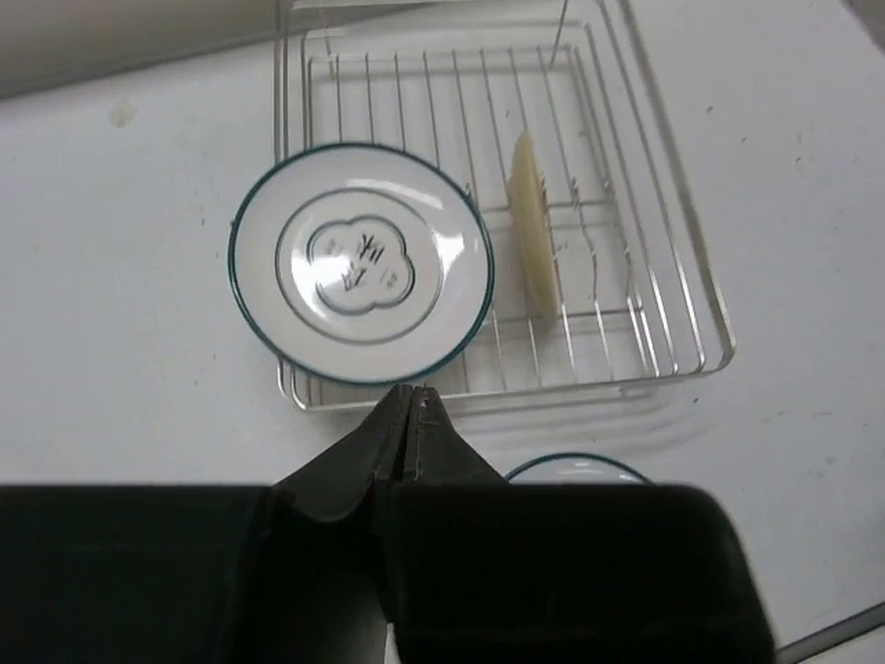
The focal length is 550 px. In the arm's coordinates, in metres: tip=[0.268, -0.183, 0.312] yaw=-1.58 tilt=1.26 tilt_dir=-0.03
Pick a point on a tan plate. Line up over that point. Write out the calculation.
Tan plate: at (523, 186)
Going straight down, the gripper lands at: (397, 499)
Offset right in the image ≈ 0.080 m
Offset up in the image ≈ 0.198 m
Image right, in the arm's axes = (cos(yaw), sin(yaw)) = (cos(-1.58), sin(-1.58)) = (-0.009, -1.000)
Image up, in the arm's axes = (-sin(yaw), cos(yaw)) = (1.000, -0.009)
Move = offset right × image right + offset up × image up = 0.080 × (-0.009, -1.000) + 0.198 × (1.000, -0.009) = (0.197, -0.082) m
Goal = tip + move = (0.268, -0.183) + (0.197, -0.082) = (0.465, -0.265) m
Distance to move = √(0.197² + (-0.082)²) = 0.213 m
Lined up to begin with (within 0.02 m)? 0.213 ≥ 0.02, so no
